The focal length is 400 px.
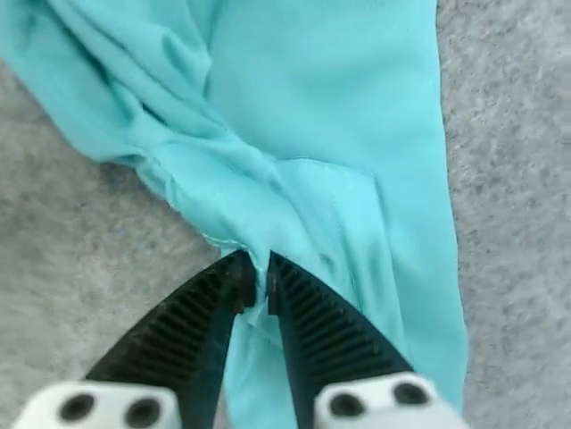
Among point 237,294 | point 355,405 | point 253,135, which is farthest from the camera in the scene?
point 253,135

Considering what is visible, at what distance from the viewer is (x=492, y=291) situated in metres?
0.18

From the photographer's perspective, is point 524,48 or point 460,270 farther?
point 460,270

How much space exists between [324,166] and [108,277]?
0.10 metres

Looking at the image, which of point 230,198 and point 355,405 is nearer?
point 355,405

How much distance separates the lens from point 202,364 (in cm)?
8.7

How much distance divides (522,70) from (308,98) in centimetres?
8.1

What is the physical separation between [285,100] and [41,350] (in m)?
0.15

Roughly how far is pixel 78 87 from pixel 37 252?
0.07 metres

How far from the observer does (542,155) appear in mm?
163

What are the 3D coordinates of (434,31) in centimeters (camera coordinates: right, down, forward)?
(5.3, -6.0, 13.9)

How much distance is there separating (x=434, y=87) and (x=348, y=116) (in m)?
0.03

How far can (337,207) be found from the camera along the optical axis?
0.15 meters

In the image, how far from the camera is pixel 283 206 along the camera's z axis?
0.15 meters

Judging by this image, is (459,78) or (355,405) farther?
(459,78)

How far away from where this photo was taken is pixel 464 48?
0.15 meters

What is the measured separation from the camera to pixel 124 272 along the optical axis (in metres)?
0.17

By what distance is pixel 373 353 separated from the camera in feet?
0.29

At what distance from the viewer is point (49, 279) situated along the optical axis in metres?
0.17

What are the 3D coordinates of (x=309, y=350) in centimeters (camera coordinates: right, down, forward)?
(0.6, 3.2, 9.3)

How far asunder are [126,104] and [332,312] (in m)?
0.10

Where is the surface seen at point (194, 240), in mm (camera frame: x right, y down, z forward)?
(-35, 14, 166)

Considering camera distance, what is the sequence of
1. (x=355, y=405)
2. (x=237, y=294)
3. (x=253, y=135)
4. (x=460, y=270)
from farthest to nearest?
(x=460, y=270) → (x=253, y=135) → (x=237, y=294) → (x=355, y=405)
